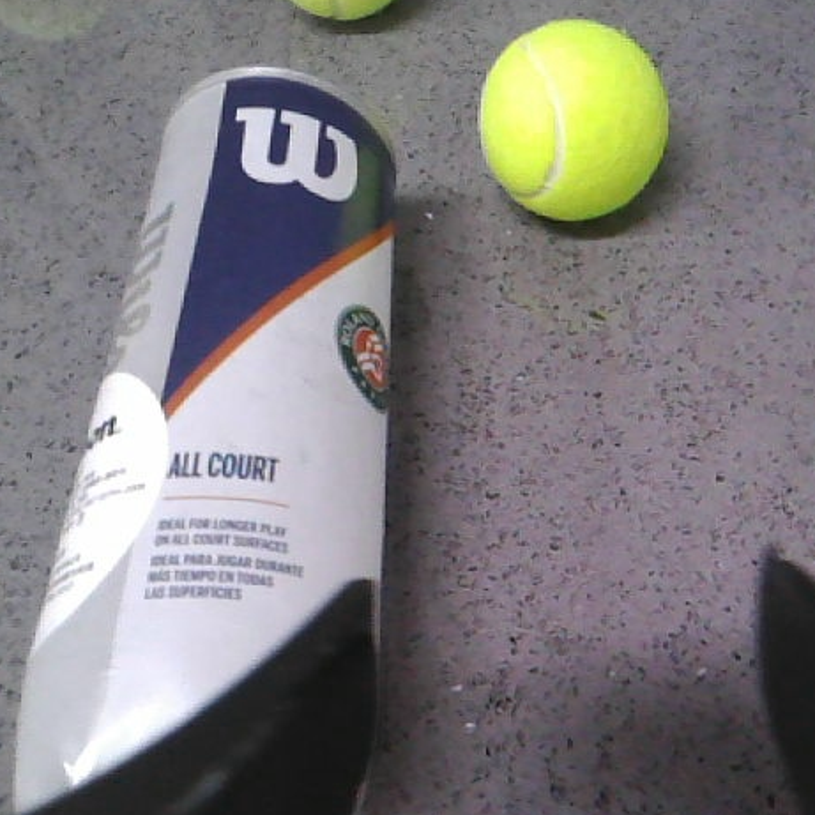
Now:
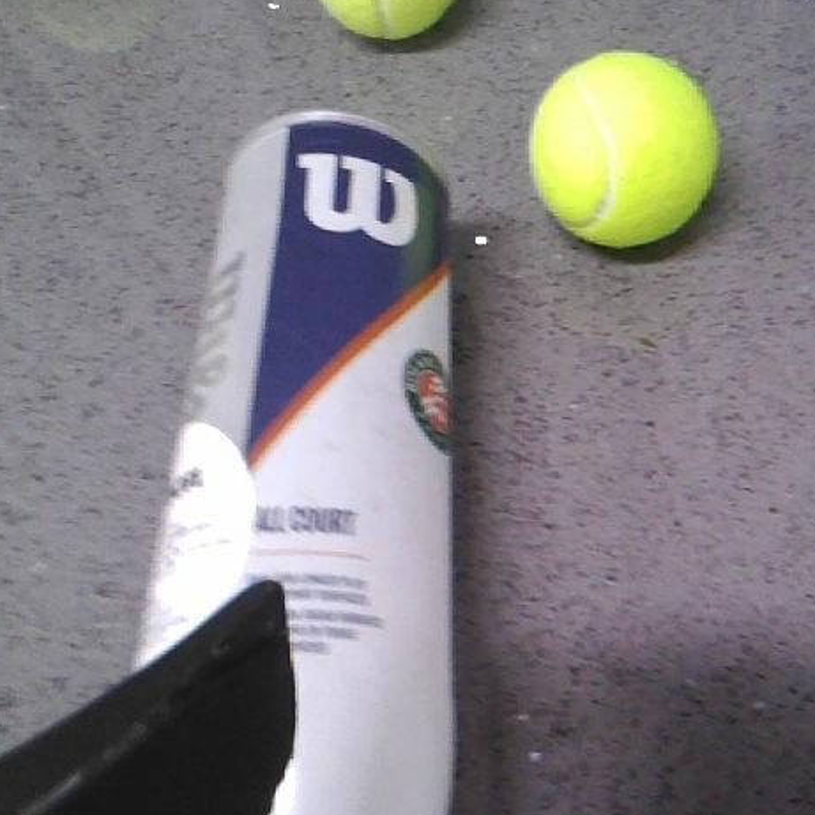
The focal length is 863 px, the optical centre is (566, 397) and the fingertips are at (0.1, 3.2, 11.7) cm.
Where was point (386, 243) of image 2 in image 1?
[323, 197]
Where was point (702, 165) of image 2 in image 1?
[652, 134]
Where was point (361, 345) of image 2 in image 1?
[293, 296]
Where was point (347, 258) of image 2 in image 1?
[281, 210]
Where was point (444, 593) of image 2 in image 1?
[372, 548]
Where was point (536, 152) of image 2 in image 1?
[485, 120]
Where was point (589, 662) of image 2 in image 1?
[528, 630]
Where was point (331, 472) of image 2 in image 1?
[254, 418]
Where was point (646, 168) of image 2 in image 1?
[594, 134]
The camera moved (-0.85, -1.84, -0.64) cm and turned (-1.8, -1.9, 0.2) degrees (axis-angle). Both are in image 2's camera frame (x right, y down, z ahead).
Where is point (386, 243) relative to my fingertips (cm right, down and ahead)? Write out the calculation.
In image 1: (323, 197)
Lens distortion: small
With the camera's turn undone = (323, 197) rotated by (1.8, 1.9, -0.2) degrees = (351, 171)
Disparity in y = 171 - 243 = -72 px
Pixels from centre = 171 - 397 = -226 px
Depth = (focal length * move down - pixels from centre * move ahead) / disparity = (863 * (-1.84) - (-226) * (-0.64)) / (-72) = (-1587.92 - 144.64) / (-72) = -1732.56 / (-72) = 24.1 cm
Right of the camera = (x - centre x) * depth / focal length = (386 - 566) * 24.1 / 863 = -5.0 cm
Down from the camera = (y - centre y) * depth / focal length = (243 - 397) * 24.1 / 863 = -4.3 cm
From the fingertips = (right, down, depth) - fingertips = (-5.0, -4.3, 24.1) - (0.1, 3.2, 11.7) = (-5.1, -7.5, 12.4) cm
Would the fingertips close on that exact spot? no
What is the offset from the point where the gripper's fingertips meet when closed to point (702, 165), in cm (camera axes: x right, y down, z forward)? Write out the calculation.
In image 1: (652, 134)
Lens distortion: small
With the camera's turn undone = (652, 134) rotated by (1.8, 1.9, -0.2) degrees = (681, 103)
Disparity in y = 103 - 165 = -62 px
Pixels from centre = 103 - 397 = -294 px
Depth = (focal length * move down - pixels from centre * move ahead) / disparity = (863 * (-1.84) - (-294) * (-0.64)) / (-62) = (-1587.92 - 188.16) / (-62) = -1776.08 / (-62) = 28.6 cm
Right of the camera = (x - centre x) * depth / focal length = (702 - 566) * 28.6 / 863 = 4.5 cm
Down from the camera = (y - centre y) * depth / focal length = (165 - 397) * 28.6 / 863 = -7.7 cm
From the fingertips = (right, down, depth) - fingertips = (4.5, -7.7, 28.6) - (0.1, 3.2, 11.7) = (4.4, -10.9, 16.9) cm
Would the fingertips close on that exact spot? no
